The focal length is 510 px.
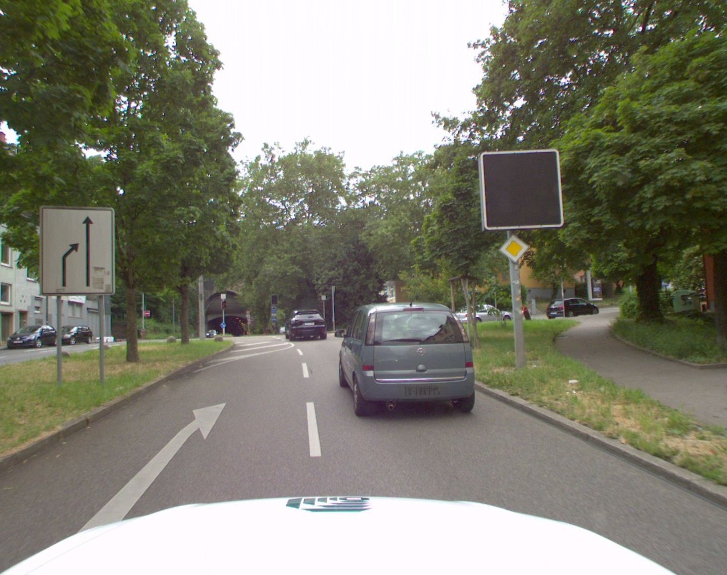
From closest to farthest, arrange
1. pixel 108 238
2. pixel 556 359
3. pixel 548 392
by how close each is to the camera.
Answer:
pixel 548 392, pixel 108 238, pixel 556 359

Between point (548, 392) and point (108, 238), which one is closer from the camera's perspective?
point (548, 392)

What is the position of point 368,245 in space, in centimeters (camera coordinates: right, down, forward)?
(19, -378, 4732)

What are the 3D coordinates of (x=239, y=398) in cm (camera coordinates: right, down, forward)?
(-220, 191, 863)

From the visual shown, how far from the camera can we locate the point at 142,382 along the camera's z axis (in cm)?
946

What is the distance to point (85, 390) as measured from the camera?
7935mm

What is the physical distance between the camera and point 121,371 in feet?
38.0

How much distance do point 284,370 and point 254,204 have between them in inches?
1564

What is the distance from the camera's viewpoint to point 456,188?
15415 millimetres

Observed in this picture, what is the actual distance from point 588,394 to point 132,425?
6354 millimetres

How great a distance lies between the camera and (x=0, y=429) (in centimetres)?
571

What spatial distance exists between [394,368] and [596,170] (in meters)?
7.07

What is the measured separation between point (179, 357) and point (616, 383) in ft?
38.2

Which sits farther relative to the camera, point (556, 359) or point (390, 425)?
point (556, 359)

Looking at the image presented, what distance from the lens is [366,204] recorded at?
55.3 meters

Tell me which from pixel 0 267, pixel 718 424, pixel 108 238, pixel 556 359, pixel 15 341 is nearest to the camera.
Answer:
pixel 718 424

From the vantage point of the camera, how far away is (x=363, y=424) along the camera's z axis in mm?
6621

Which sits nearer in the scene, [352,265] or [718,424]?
[718,424]

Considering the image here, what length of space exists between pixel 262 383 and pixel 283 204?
143ft

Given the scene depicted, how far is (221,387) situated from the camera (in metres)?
9.74

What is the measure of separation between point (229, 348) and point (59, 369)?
800cm

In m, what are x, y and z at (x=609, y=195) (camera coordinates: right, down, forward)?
(4.96, -1.86, 10.99)

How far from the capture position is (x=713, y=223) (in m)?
10.0
